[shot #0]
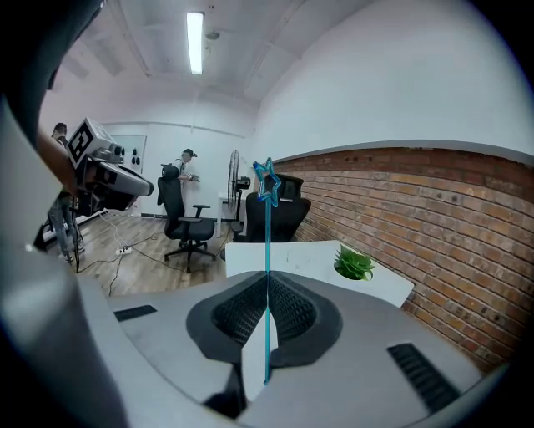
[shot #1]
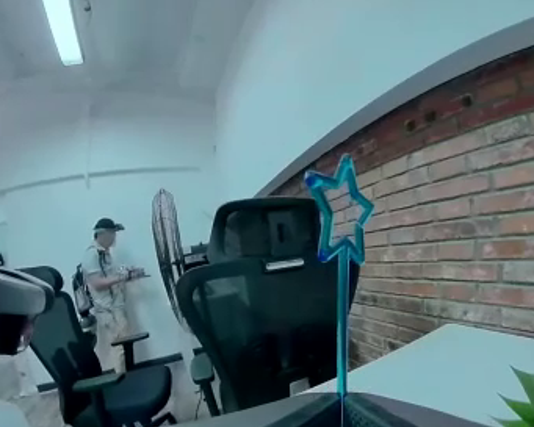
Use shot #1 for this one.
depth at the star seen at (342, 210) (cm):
101.2
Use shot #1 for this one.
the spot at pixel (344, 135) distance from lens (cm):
88.8
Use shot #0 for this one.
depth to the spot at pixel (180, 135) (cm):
217.4
